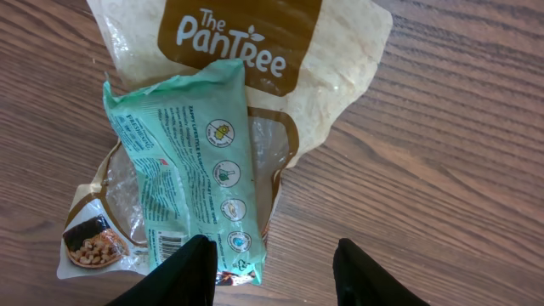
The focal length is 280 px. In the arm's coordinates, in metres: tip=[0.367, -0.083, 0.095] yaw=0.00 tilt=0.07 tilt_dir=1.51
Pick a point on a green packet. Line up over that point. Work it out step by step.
Green packet: pixel (178, 120)
Going straight down, the gripper lands at: (271, 172)
Offset right in the picture ≈ -0.042 m
Offset up in the picture ≈ 0.034 m
Picture right, in the arm's axes = (cos(yaw), sin(yaw)) = (cos(0.00), sin(0.00)) = (1.000, 0.000)
Picture up, in the arm's axes = (-sin(yaw), cos(yaw)) = (0.000, 1.000)
Move = offset right × picture right + offset up × picture up = -0.042 × (1.000, 0.000) + 0.034 × (0.000, 1.000) = (-0.042, 0.034) m
Target = tip + move = (0.367, -0.083) + (-0.042, 0.034) = (0.325, -0.049) m
Distance to move = √((-0.042)² + 0.034²) = 0.054 m
Already lined up (within 0.02 m)? 0.054 ≥ 0.02, so no
